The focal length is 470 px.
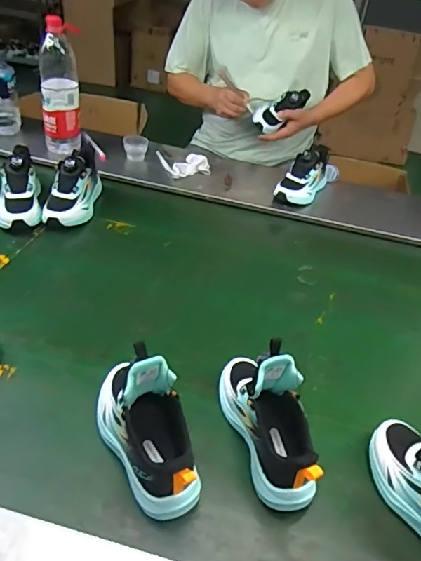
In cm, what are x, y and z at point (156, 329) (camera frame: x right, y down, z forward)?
(-8.9, 8.0, 78.8)

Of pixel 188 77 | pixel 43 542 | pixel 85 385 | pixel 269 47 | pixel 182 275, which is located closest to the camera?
pixel 43 542

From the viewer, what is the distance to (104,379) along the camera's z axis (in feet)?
2.15

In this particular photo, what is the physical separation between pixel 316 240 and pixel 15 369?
0.67 meters

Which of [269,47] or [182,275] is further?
[269,47]

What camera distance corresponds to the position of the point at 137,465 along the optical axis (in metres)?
0.54

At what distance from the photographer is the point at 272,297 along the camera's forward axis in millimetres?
927

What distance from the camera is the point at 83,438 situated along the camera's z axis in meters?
0.61

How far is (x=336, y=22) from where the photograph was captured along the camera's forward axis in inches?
49.35

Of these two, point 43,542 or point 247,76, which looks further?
point 247,76

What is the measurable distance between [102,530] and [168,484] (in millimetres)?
93

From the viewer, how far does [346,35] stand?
1.27m

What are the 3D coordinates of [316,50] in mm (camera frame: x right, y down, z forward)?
(296, -647, 1290)

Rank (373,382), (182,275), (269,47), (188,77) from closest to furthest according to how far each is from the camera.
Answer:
(373,382) → (182,275) → (269,47) → (188,77)

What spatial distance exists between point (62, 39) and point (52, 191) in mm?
373

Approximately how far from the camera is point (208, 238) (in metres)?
1.04

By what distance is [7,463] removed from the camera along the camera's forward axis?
1.977 feet

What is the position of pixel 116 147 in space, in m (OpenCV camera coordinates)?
(-0.246, -0.351, 1.238)

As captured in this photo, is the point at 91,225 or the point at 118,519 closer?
the point at 118,519

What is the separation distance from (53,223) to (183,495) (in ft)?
2.04

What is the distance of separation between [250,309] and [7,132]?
87.2 centimetres

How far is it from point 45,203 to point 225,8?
78.7cm

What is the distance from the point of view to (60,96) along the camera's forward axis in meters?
1.10
